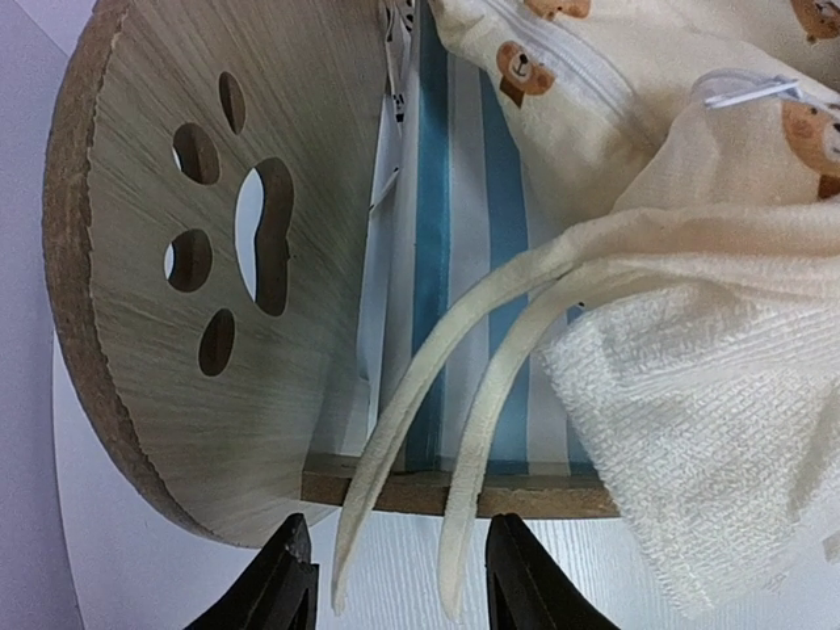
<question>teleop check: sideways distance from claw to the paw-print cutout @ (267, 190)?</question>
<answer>50 millimeters left</answer>
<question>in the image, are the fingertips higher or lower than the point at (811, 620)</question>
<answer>Higher</answer>
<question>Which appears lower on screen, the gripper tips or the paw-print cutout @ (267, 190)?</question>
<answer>The gripper tips</answer>
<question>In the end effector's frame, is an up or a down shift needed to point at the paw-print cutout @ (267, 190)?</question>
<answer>Up</answer>
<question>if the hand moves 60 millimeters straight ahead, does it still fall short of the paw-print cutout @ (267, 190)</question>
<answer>Yes</answer>
